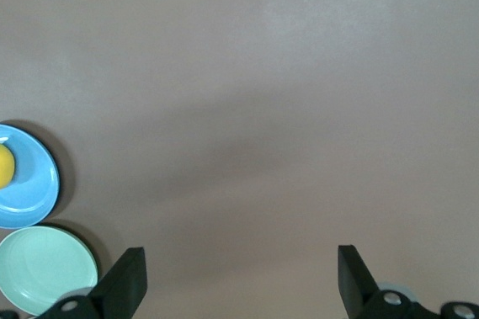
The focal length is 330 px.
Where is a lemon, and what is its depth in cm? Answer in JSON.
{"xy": [1, 165], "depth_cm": 55.2}
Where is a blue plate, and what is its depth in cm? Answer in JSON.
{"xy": [30, 193], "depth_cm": 59.8}
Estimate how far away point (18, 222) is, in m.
0.604
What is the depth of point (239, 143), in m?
0.572
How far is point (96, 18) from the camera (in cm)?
53.5
